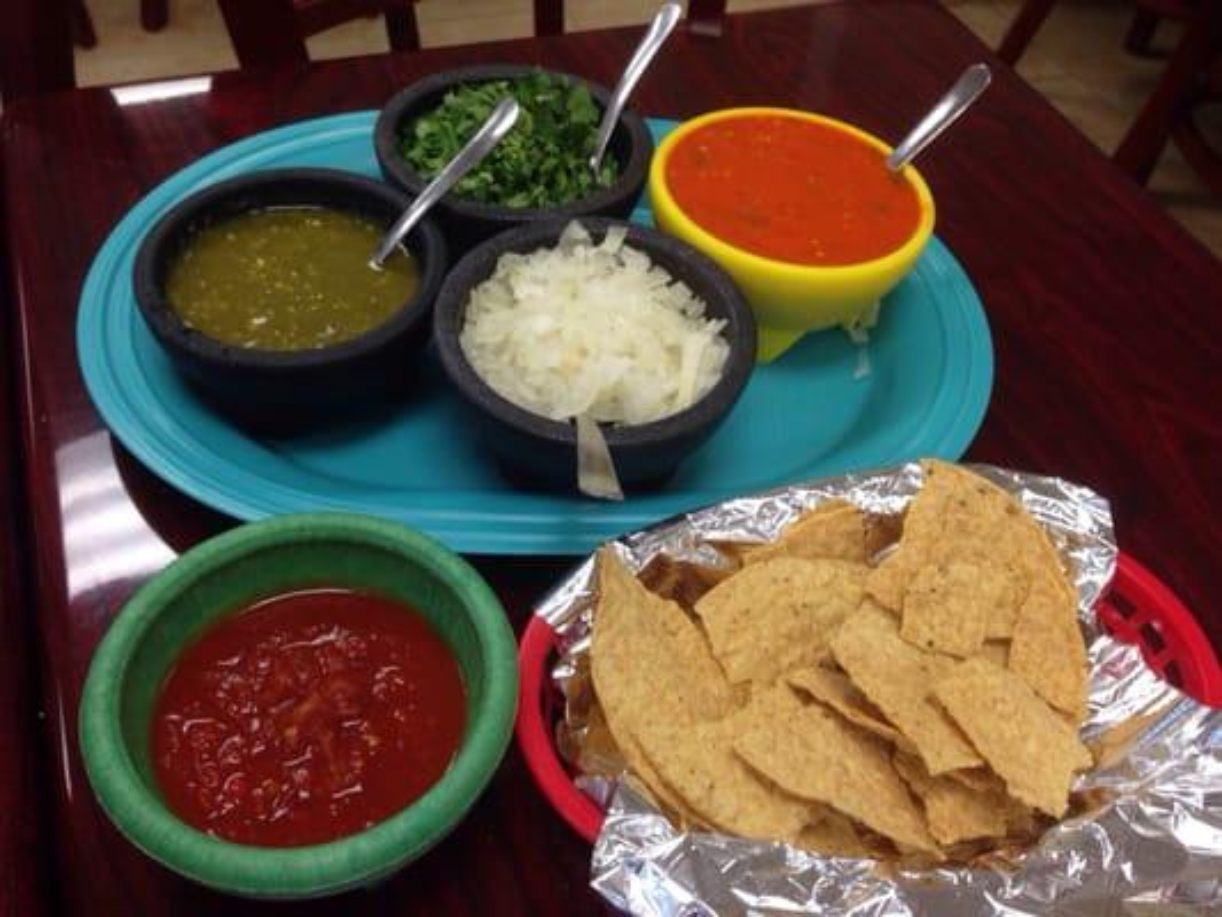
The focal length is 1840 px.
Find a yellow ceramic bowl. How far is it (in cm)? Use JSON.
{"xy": [789, 280], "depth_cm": 69.2}
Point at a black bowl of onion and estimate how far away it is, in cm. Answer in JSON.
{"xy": [592, 347], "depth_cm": 65.6}
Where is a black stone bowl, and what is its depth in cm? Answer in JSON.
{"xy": [558, 439], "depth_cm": 61.6}
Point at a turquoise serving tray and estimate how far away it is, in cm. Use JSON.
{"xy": [441, 436], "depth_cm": 68.5}
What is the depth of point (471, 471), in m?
0.674
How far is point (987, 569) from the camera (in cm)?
59.6
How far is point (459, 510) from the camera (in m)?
0.642
